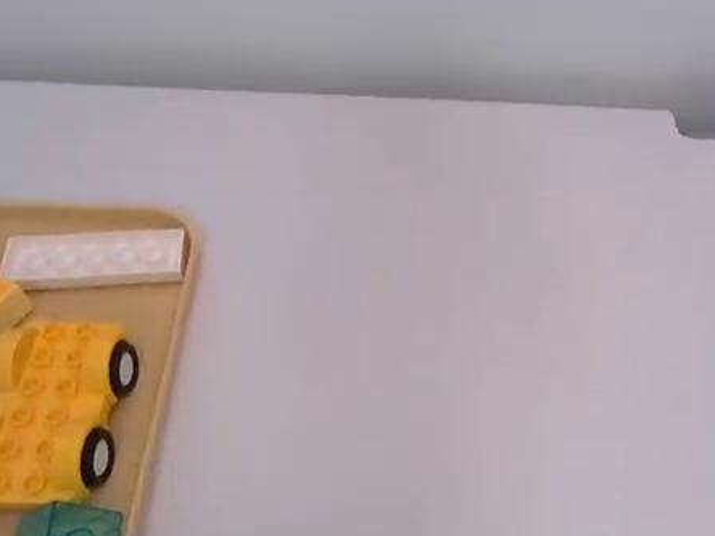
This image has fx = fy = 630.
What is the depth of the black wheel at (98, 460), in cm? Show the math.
True span ≈ 2.8 cm
Endpoints: (98, 427), (98, 486)
Apparent span = 486 − 427 = 59 px
Distance from the camera = focal length × true span / apparent span = 630 × 2.8 / 59 = 29.9 cm
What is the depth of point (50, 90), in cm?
44.0
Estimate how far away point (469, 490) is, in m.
0.316
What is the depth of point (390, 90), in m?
0.489
